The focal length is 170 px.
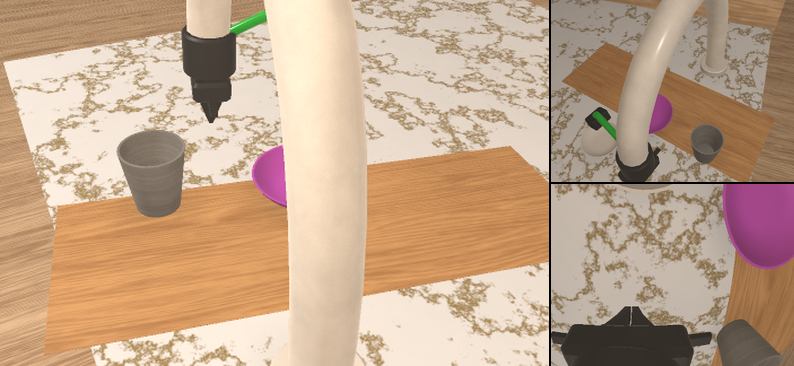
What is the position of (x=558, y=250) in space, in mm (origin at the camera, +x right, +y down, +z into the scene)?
(-121, -24, 150)

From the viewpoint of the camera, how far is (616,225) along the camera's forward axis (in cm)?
15.1

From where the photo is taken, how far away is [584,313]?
0.19 meters

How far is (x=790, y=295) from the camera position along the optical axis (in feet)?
0.79

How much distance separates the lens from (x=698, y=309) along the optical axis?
21.2 cm

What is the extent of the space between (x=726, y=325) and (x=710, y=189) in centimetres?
18.1

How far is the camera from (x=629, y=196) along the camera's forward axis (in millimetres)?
141

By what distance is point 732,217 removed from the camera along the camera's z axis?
15.5cm

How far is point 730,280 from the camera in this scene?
0.20 m

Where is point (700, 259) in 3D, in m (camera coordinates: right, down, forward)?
(0.031, -0.016, 0.182)

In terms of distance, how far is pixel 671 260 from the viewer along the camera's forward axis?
6.94 inches

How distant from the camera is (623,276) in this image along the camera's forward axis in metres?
0.17

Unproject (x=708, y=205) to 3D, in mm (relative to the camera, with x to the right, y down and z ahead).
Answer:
(38, -68, 158)
